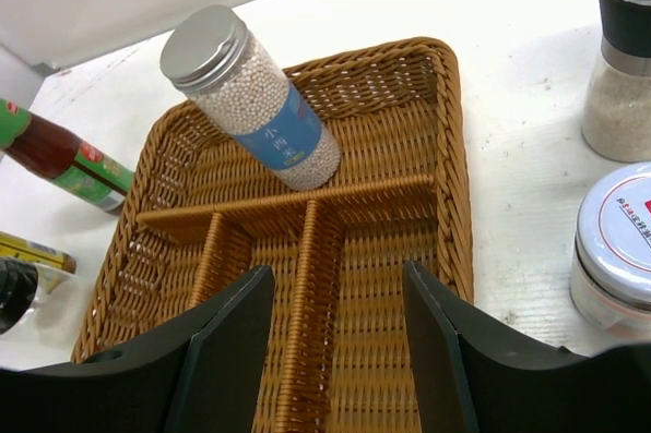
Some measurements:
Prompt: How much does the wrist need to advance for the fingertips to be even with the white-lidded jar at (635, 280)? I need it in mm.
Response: 8 mm.

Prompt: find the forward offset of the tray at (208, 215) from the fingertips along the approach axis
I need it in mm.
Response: 136 mm.

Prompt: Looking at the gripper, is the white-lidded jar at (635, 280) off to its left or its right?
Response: Right.

